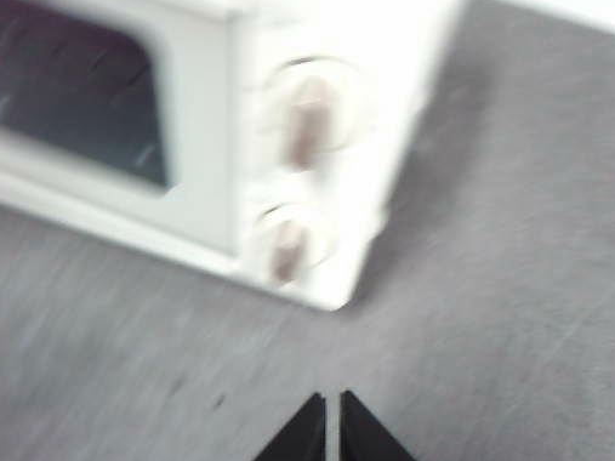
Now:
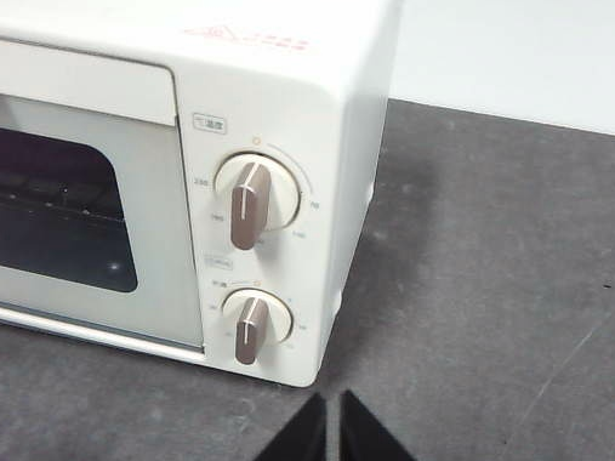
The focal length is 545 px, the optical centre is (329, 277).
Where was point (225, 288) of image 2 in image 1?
[266, 203]
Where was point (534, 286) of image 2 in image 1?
[577, 220]
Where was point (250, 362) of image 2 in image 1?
[281, 282]
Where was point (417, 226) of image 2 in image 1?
[462, 140]
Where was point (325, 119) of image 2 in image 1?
[406, 33]
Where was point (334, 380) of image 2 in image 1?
[361, 302]
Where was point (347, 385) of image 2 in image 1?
[374, 307]
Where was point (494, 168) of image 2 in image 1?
[552, 79]
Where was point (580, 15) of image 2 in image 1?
out of view
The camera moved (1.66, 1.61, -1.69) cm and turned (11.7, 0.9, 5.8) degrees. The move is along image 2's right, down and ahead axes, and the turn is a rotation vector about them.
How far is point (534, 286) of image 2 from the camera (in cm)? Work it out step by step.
In image 1: (577, 220)
Lens distortion: small
With the camera's turn undone = (577, 220) rotated by (-11.7, -0.9, -5.8) degrees = (564, 307)
Disparity in x = 564 − 534 = 30 px
Pixels from centre = 564 − 329 = 235 px
Depth = (focal length × move right − pixels from centre × move ahead) / disparity = (545 × 1.66 − 235 × (-1.69)) / 30 = (904.7 − (-397.15)) / 30 = 1301.85 / 30 = 43.4 cm
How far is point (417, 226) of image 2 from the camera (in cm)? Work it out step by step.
In image 1: (462, 140)
Lens distortion: small
With the camera's turn undone = (462, 140) rotated by (-11.7, -0.9, -5.8) degrees = (440, 242)
Disparity in x = 440 − 417 = 23 px
Pixels from centre = 440 − 329 = 111 px
Depth = (focal length × move right − pixels from centre × move ahead) / disparity = (545 × 1.66 − 111 × (-1.69)) / 23 = (904.7 − (-187.59)) / 23 = 1092.29 / 23 = 47.5 cm
